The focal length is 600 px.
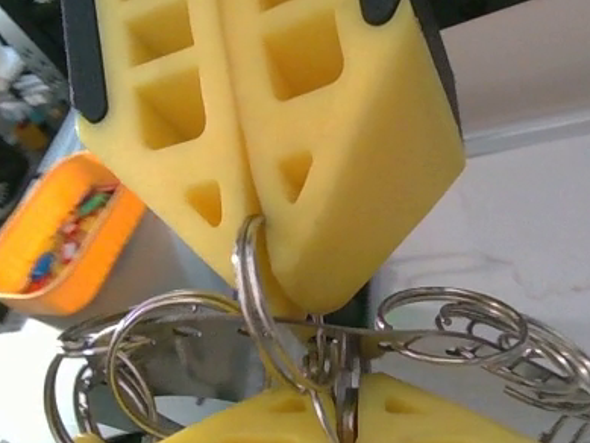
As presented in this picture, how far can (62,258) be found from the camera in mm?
832

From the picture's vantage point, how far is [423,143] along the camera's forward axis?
0.080 metres

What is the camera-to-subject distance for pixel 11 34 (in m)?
0.405

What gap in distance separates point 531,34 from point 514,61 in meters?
0.041

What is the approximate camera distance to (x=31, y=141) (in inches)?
107.80

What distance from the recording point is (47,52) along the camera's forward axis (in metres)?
0.407

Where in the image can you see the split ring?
[247, 270]

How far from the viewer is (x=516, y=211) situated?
624mm

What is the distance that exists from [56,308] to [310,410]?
73.5cm

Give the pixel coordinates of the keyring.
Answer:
(470, 325)

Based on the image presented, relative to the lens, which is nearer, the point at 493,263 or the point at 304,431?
the point at 304,431

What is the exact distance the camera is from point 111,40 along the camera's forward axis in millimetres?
87

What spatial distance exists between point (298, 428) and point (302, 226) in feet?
0.082

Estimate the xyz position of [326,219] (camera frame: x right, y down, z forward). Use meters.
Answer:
(0.004, 0.000, 0.072)

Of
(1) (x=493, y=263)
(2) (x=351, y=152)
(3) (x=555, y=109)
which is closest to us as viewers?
(2) (x=351, y=152)

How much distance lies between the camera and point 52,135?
2.795m

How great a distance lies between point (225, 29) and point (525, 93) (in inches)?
29.10

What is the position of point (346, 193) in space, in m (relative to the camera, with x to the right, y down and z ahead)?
(0.006, -0.003, 0.073)

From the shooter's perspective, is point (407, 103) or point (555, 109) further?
point (555, 109)
